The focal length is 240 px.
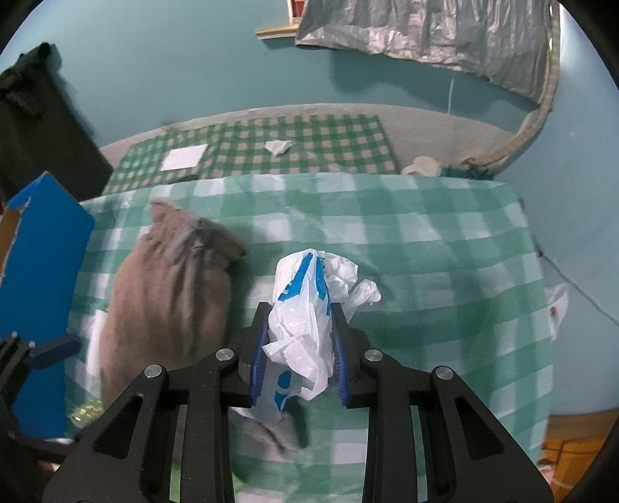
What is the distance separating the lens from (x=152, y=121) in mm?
805

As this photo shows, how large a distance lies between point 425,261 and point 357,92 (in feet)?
2.573

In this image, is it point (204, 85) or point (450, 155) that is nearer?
point (204, 85)

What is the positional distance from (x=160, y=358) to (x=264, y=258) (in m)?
0.115

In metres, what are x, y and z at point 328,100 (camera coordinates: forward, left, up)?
(0.750, -0.105, 0.549)

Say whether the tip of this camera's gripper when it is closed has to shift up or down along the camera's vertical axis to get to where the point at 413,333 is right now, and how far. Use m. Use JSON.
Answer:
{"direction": "down", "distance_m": 0.026}

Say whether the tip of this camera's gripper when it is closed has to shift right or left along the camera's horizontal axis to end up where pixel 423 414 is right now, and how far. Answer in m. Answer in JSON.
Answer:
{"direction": "right", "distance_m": 0.042}

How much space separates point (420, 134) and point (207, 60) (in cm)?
87.6

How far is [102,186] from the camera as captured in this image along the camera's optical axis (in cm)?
97.1

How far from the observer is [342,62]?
60.2 cm

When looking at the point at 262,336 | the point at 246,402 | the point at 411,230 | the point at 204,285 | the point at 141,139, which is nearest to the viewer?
the point at 246,402

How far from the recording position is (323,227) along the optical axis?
8.14 inches

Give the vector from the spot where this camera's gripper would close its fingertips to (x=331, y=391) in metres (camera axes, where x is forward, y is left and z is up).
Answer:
(0.017, -0.021, -0.063)

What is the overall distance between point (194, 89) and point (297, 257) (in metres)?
0.923

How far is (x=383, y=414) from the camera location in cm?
5.0

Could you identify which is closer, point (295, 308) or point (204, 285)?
point (295, 308)

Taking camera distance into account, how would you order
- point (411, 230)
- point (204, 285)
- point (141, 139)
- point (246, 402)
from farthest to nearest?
point (141, 139)
point (411, 230)
point (204, 285)
point (246, 402)

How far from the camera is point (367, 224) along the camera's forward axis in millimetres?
205

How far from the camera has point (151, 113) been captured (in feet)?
2.507

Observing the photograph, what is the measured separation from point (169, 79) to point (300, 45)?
0.529 metres

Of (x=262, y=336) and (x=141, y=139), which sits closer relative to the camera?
(x=262, y=336)

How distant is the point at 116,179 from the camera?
2.596ft

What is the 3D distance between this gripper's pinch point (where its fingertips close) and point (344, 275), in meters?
0.036

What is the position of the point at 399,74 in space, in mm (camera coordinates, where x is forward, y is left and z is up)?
(608, -344, 608)

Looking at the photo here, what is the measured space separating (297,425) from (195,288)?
0.119 metres

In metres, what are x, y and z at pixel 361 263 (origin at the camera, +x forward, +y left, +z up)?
(0.189, -0.050, -0.010)

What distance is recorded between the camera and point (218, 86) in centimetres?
69.6
